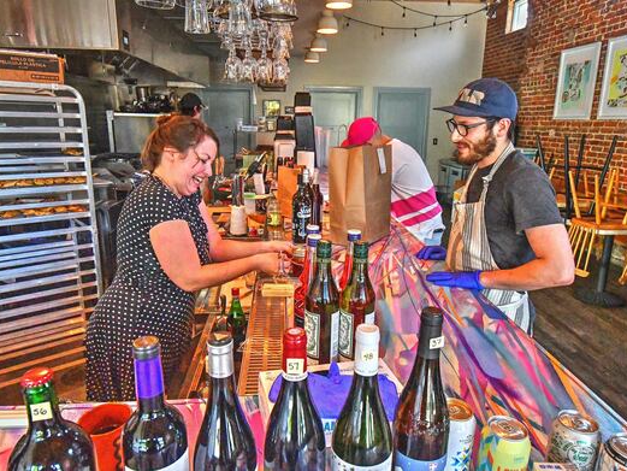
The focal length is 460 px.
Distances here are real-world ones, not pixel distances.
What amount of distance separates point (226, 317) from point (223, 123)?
903cm

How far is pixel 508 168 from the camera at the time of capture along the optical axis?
5.22 feet

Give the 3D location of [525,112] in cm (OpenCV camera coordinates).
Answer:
(353, -205, 757)

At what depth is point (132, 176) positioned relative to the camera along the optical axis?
447cm

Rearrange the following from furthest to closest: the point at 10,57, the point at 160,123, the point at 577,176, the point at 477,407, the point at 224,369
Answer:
the point at 577,176 > the point at 10,57 > the point at 160,123 > the point at 477,407 > the point at 224,369

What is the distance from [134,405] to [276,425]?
0.27 metres

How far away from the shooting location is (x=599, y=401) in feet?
2.74

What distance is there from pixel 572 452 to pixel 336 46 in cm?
986

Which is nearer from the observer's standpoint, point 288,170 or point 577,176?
point 288,170

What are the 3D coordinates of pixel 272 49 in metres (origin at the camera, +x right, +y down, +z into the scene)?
(-0.33, -1.48, 3.66)

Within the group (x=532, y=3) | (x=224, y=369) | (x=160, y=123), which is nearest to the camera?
(x=224, y=369)

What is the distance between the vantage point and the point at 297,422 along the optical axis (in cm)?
66

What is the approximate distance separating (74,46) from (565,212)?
498 cm

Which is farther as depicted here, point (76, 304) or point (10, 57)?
point (76, 304)

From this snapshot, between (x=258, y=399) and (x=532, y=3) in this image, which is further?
(x=532, y=3)

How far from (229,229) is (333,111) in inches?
310

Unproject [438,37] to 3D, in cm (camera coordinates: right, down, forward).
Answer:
(262, -413, 952)

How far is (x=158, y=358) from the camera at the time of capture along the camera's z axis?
1.79 ft

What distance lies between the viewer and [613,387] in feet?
9.47

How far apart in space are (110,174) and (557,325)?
419cm

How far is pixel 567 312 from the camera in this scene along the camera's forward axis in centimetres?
402

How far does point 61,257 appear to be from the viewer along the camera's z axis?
2833 millimetres

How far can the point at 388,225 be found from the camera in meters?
1.94
